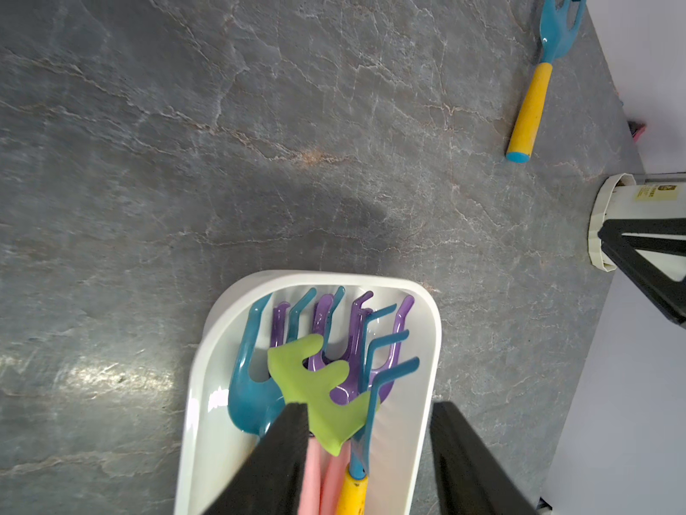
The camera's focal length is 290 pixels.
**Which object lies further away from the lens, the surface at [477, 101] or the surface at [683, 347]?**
The surface at [683, 347] is further away.

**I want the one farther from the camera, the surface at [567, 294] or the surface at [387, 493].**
The surface at [567, 294] sits farther back.

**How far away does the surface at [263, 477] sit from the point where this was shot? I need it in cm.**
The surface at [263, 477] sits about 6.9 cm away.

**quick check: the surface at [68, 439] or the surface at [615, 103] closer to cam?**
The nearer one is the surface at [68, 439].

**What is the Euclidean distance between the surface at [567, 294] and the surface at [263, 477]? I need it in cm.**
Just about 55.9 cm.

